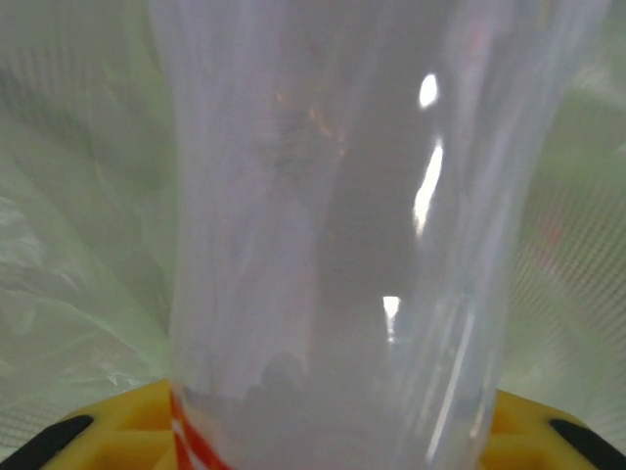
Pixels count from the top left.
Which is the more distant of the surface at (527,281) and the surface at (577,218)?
The surface at (527,281)
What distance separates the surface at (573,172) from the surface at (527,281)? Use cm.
6.0 centimetres
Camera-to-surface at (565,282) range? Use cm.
15.3 centimetres
